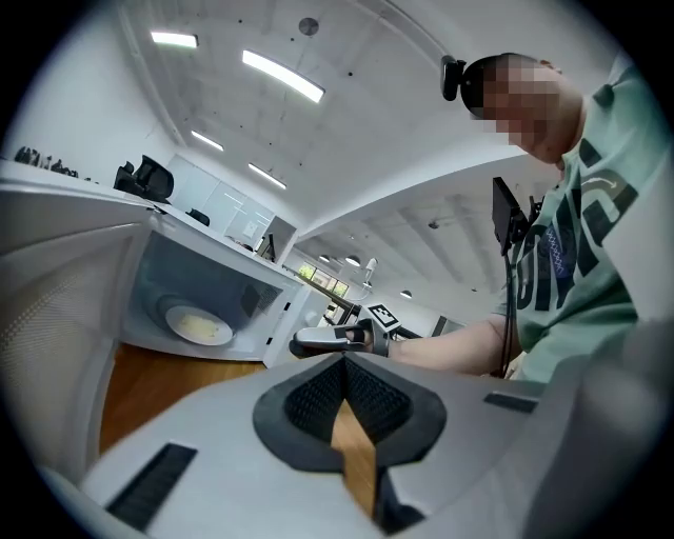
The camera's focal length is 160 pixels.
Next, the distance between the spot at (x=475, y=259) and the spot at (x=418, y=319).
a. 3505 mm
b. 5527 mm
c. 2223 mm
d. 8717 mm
a.
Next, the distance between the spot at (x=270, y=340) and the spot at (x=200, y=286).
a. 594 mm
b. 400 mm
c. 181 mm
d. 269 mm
d.
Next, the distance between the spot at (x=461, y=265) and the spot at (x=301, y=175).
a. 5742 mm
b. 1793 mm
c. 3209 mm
a.
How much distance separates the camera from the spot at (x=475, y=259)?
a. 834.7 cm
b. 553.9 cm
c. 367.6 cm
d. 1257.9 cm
c.
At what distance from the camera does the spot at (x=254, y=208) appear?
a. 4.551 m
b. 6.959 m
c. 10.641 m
a.
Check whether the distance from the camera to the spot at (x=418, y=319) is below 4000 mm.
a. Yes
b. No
b.
